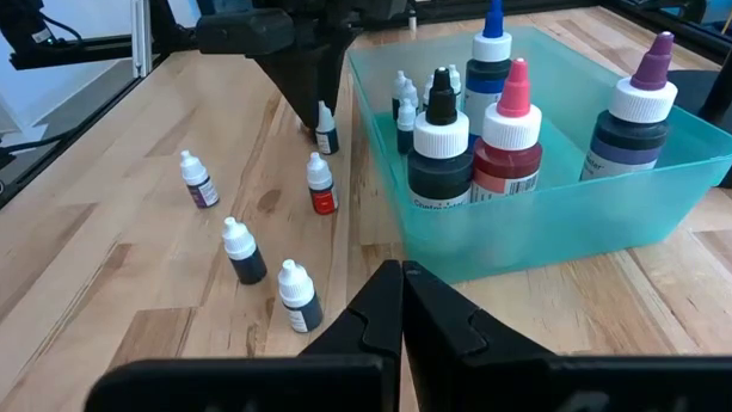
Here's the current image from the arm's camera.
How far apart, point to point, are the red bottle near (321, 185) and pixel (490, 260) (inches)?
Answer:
4.9
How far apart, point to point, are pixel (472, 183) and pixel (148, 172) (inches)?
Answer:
12.0
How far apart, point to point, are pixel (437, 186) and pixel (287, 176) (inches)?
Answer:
6.9
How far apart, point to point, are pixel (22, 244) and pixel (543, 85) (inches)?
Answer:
18.3
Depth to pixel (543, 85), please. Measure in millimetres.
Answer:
366
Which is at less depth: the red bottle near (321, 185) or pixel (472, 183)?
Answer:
pixel (472, 183)
